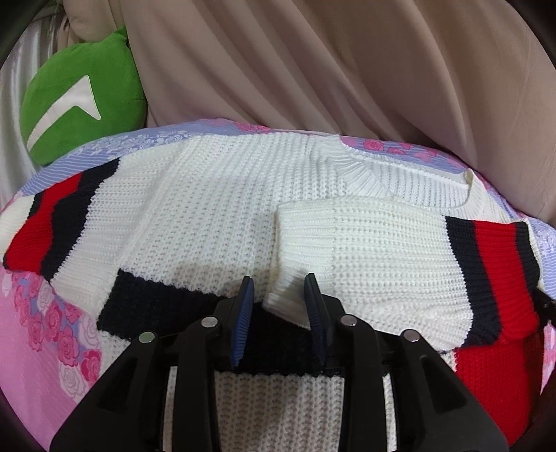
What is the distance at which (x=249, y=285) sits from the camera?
110 mm

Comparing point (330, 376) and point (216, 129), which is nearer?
point (330, 376)

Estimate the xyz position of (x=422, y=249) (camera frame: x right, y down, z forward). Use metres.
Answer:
(0.113, 0.015, 0.140)

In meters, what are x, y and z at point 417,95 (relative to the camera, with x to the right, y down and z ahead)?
(0.180, -0.172, 0.193)

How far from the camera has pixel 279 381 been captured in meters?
0.093

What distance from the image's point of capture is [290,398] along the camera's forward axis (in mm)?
87

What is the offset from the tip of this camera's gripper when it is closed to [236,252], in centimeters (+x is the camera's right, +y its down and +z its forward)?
(-2.5, -2.0, 0.5)

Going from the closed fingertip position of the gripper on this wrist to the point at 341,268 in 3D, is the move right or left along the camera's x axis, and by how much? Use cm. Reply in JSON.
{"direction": "right", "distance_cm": 4.1}

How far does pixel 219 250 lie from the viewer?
0.447 feet

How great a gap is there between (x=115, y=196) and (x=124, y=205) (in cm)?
1.8

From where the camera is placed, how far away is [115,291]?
0.113 m

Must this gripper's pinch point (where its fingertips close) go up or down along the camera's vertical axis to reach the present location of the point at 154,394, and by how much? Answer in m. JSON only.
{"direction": "down", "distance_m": 0.021}

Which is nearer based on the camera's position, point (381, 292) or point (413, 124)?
point (381, 292)

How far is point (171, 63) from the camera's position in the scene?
0.752 feet

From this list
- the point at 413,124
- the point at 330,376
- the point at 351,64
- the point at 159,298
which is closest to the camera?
the point at 330,376

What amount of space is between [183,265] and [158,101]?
1.067 ft

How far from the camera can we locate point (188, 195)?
0.157 metres

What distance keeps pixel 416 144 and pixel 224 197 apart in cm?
30.6

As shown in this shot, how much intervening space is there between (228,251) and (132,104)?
368 millimetres

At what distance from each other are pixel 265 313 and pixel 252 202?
78 millimetres

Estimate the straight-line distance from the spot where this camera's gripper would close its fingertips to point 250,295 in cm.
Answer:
2.6

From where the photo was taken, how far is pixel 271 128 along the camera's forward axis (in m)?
0.303

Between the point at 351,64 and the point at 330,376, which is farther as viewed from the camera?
the point at 351,64

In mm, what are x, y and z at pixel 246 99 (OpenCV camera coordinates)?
(-47, -197, 282)

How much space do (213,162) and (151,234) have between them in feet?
0.266

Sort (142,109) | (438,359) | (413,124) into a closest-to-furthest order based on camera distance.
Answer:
(438,359) < (413,124) < (142,109)

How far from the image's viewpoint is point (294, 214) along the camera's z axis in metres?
0.142
